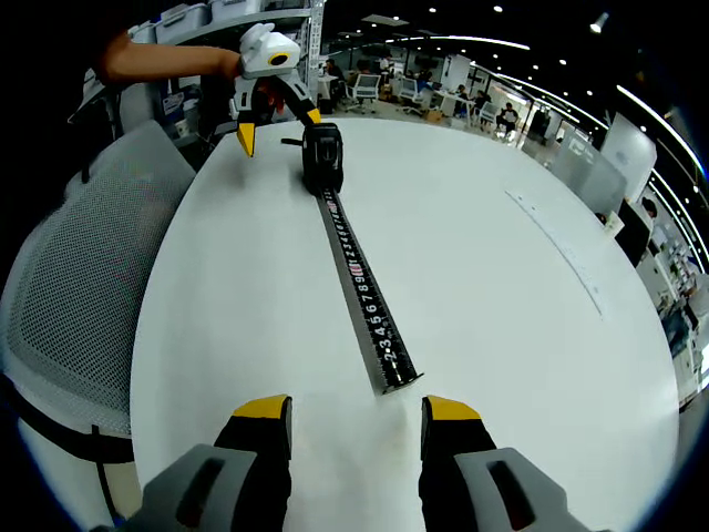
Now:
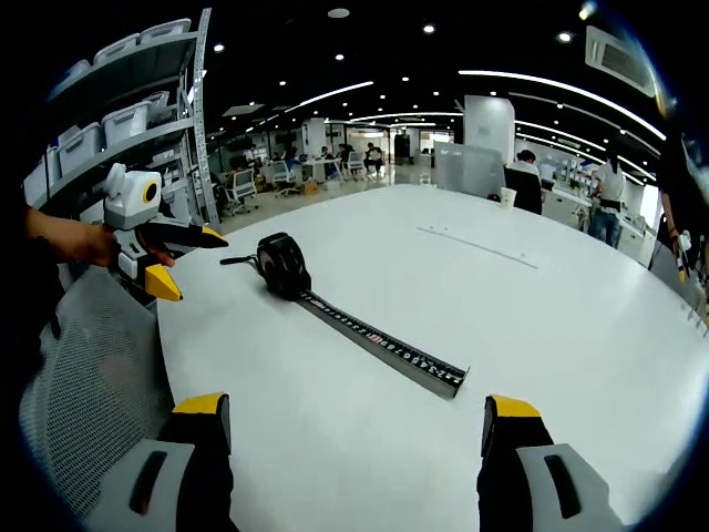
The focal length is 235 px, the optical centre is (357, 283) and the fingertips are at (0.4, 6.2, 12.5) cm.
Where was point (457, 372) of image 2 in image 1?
[407, 368]
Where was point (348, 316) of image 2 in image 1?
[350, 231]
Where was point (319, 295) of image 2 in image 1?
[341, 199]
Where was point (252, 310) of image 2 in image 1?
[272, 190]
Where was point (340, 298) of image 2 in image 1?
[360, 214]
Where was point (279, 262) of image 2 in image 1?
[312, 150]
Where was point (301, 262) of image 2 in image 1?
[338, 158]
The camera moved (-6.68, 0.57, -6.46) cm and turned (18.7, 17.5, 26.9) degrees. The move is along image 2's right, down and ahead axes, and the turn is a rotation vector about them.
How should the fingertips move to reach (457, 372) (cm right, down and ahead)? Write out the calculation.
Match in image 1: (407, 368)
Lens distortion: too large to triangulate
Depth by eye ≈ 19.3 cm
Right of the camera ≈ 9.2 cm
Down from the camera ≈ 8.3 cm
Offset = (right, down, depth) - fingertips = (9.2, 8.3, 19.3) - (0.4, 6.2, 12.5) = (8.8, 2.1, 6.8) cm
Between the fingers? no
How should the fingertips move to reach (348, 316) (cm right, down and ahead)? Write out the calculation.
Match in image 1: (350, 231)
Lens distortion: small
With the camera's turn undone = (350, 231) rotated by (-18.7, -17.5, -26.9) degrees = (272, 332)
Disparity in x = 272 - 348 = -76 px
Pixels from centre = 272 - 357 = -85 px
Depth = (focal length · move right - pixels from centre · move ahead) / disparity = (235 · (-6.68) - (-85) · (-6.46)) / (-76) = (-1569.8 - 549.1) / (-76) = -2118.9 / (-76) = 27.9 cm
Right of the camera = (x - centre x) · depth / focal length = (348 - 357) · 27.9 / 235 = -1.1 cm
Down from the camera = (y - centre y) · depth / focal length = (316 - 283) · 27.9 / 235 = 3.9 cm
Offset = (right, down, depth) - fingertips = (-1.1, 3.9, 27.9) - (0.4, 6.2, 12.5) = (-1.5, -2.3, 15.4) cm
Between the fingers? no
